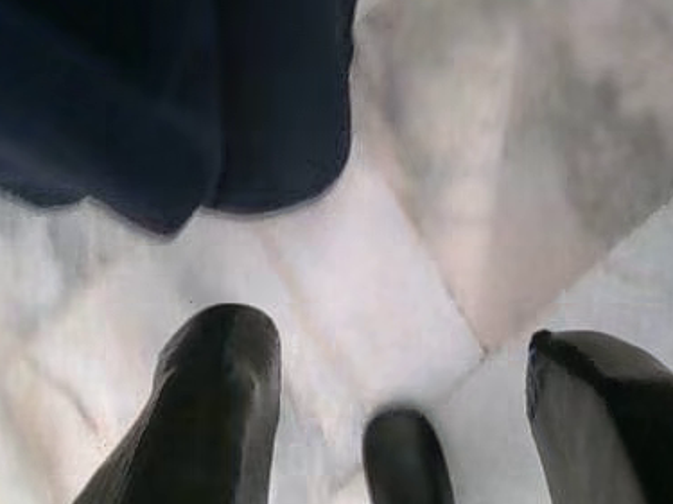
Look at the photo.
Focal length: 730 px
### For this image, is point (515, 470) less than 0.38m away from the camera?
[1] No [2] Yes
1

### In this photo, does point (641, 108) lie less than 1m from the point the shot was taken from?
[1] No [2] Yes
2

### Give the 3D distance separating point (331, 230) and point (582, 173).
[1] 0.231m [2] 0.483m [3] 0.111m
1

